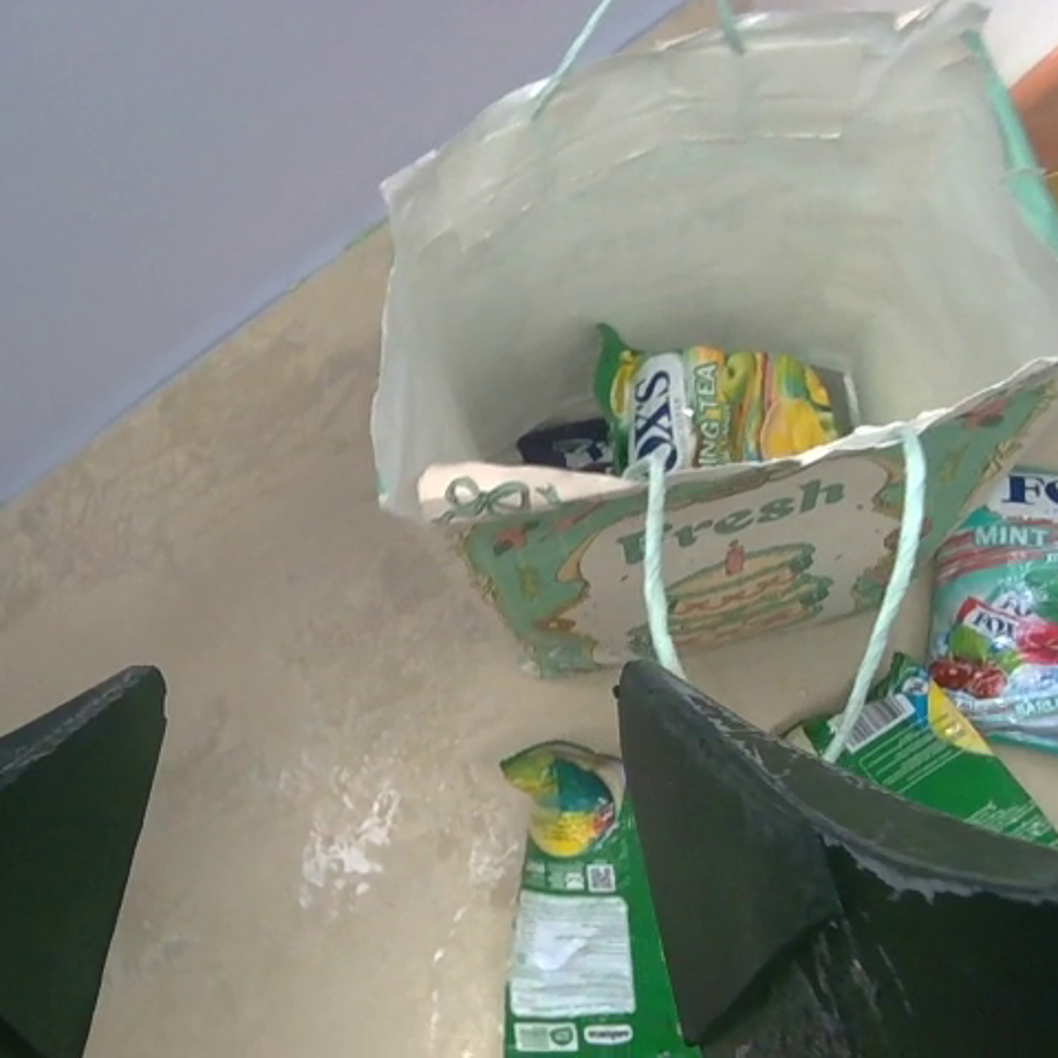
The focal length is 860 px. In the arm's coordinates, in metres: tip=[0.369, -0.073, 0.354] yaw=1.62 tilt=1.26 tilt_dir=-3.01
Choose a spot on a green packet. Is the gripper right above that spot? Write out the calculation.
Green packet: at (589, 979)
Spot straight below the gripper: (559, 832)
Gap right in the image ~ 0.008 m
Gap up in the image ~ -0.064 m
Image right, in the arm's axes = (cos(yaw), sin(yaw)) = (cos(1.62), sin(1.62)) = (-0.049, 0.999)
Image up, in the arm's axes = (-sin(yaw), cos(yaw)) = (-0.999, -0.049)
Move = gap right * image right + gap up * image up = 0.008 * (-0.049, 0.999) + (-0.064) * (-0.999, -0.049) = (0.064, 0.011) m
Target = tip + move = (0.369, -0.073) + (0.064, 0.011) = (0.433, -0.062) m
Distance to move = sqrt(0.064**2 + 0.011**2) = 0.065 m
Lined up (within 0.02 m)? 0.065 >= 0.02, so no
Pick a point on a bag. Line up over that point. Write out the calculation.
Bag: at (825, 197)
Spot straight below the gripper: (559, 832)
Gap right in the image ~ 0.136 m
Gap up in the image ~ 0.228 m
Image right, in the arm's axes = (cos(yaw), sin(yaw)) = (cos(1.62), sin(1.62)) = (-0.049, 0.999)
Image up, in the arm's axes = (-sin(yaw), cos(yaw)) = (-0.999, -0.049)
Move = gap right * image right + gap up * image up = 0.136 * (-0.049, 0.999) + 0.228 * (-0.999, -0.049) = (-0.234, 0.125) m
Target = tip + move = (0.369, -0.073) + (-0.234, 0.125) = (0.135, 0.052) m
Distance to move = sqrt((-0.234)**2 + 0.125**2) = 0.265 m
Lined up before the move (within 0.02 m)? 0.265 >= 0.02, so no
